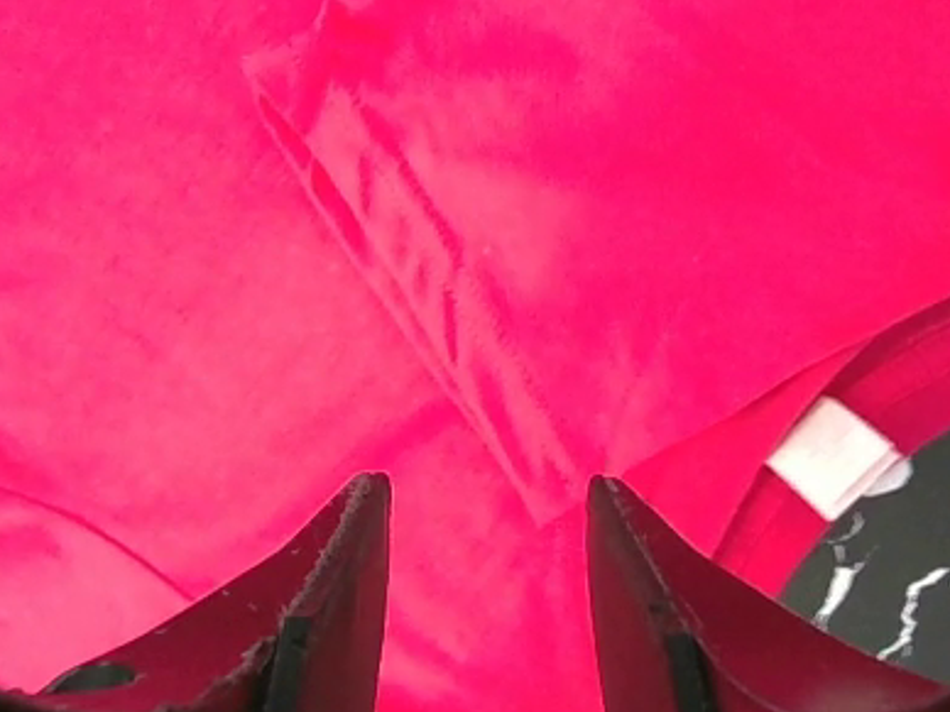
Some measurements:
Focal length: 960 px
As the image shows it, is the cloth at pixel (x=201, y=148) left or right of the white label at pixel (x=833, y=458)? Answer in JSON. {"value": "left"}
If the robot picked up the white label and carried it over to the cloth at pixel (x=201, y=148), would it move up or down in the image? Answer in JSON. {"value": "up"}
